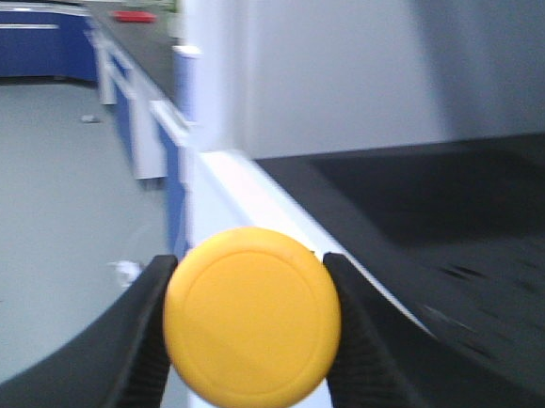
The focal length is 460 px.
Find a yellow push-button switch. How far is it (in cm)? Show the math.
Position in the image: (251, 318)
Endpoints: (164, 320), (341, 320)
Apparent span = 341 - 164 = 177 px
Physical span ≈ 3.8 cm
Depth = focal length * physical span / apparent span = 460 * 3.8 / 177 = 9.9 cm
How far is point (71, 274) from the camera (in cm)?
189.1
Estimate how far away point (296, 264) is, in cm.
10.2
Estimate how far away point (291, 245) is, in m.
0.105
